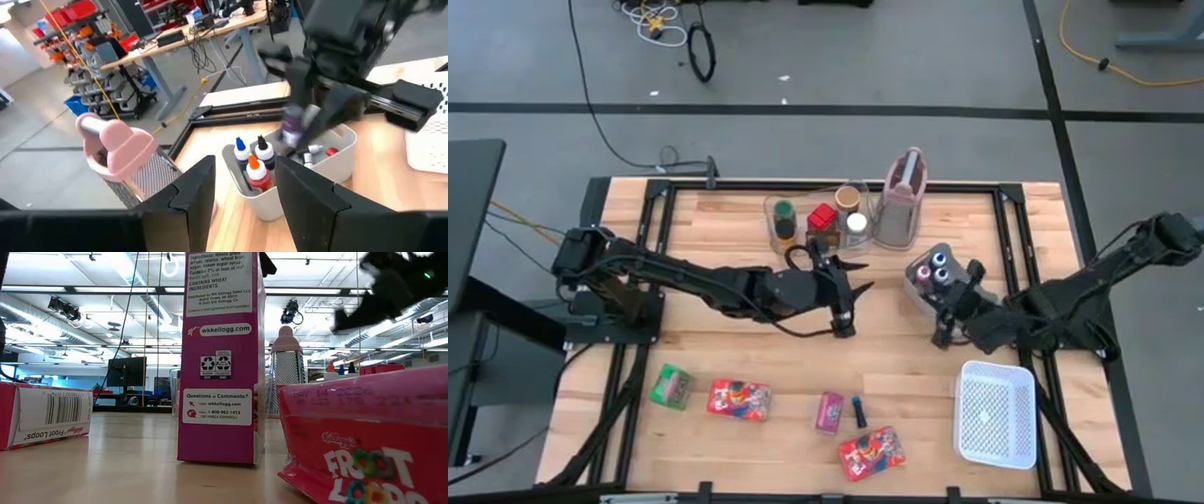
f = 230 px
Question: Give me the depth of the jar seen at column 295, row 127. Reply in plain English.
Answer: That's 9.5 in.

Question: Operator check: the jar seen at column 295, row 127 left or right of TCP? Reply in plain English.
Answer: Pretty sure it's right.

